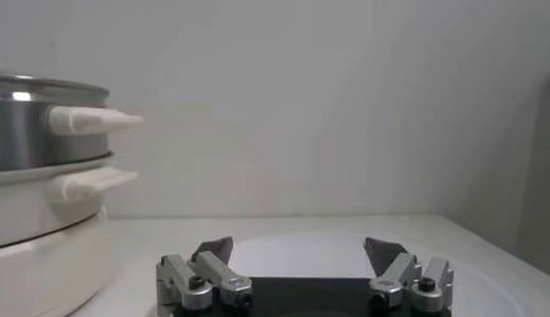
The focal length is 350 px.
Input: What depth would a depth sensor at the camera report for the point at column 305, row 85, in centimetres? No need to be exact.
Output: 66 centimetres.
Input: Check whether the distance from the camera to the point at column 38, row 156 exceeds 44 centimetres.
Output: No.
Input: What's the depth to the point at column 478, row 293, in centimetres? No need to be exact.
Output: 34 centimetres.
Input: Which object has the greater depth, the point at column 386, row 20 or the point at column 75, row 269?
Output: The point at column 386, row 20.
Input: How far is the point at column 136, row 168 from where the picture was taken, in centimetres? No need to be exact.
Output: 66 centimetres.
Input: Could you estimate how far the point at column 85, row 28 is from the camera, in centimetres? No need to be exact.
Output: 63 centimetres.
